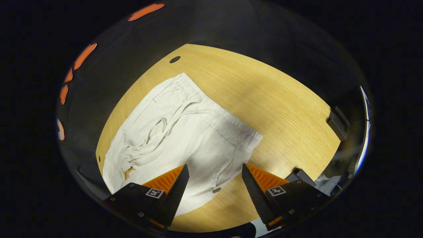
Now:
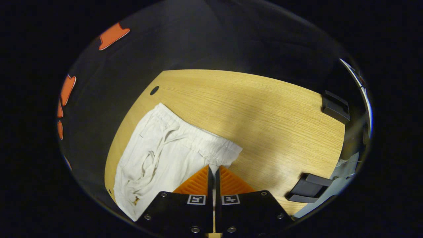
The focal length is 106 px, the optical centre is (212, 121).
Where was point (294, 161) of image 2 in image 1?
[292, 155]
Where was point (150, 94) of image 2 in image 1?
[170, 62]
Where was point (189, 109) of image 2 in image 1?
[211, 84]
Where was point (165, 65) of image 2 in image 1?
[190, 39]
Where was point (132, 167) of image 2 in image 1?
[136, 131]
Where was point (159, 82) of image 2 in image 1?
[181, 53]
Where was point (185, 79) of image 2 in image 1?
[211, 55]
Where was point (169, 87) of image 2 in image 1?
[192, 59]
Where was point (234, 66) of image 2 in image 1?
[258, 55]
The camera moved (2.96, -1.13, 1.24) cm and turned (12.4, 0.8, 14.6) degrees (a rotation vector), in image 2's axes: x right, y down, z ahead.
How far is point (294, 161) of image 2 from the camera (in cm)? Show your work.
Same point in image 1: (292, 155)
Lens distortion: too large to triangulate
Estimated depth ≈ 10.9 cm
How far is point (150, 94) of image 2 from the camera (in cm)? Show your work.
Same point in image 1: (170, 62)
Lens distortion: too large to triangulate
Estimated depth ≈ 40.4 cm
